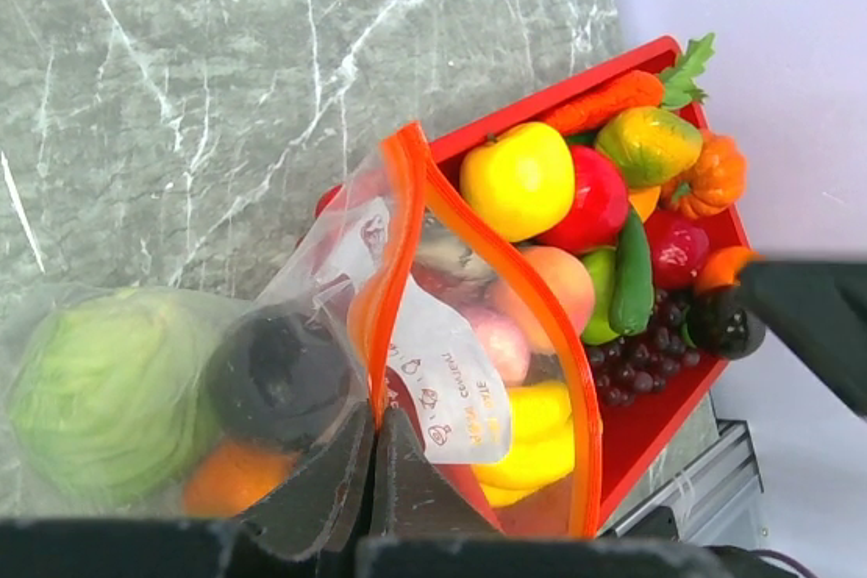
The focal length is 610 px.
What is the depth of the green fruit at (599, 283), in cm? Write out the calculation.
Real size ≈ 7.9 cm
Edges: (599, 249), (599, 344)
Apparent size = 344 - 249 = 95 px
Depth = focal length * real size / apparent size = 610 * 7.9 / 95 = 50.7 cm
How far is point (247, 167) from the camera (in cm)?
38.8
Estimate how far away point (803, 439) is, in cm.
67.8
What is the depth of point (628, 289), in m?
0.472
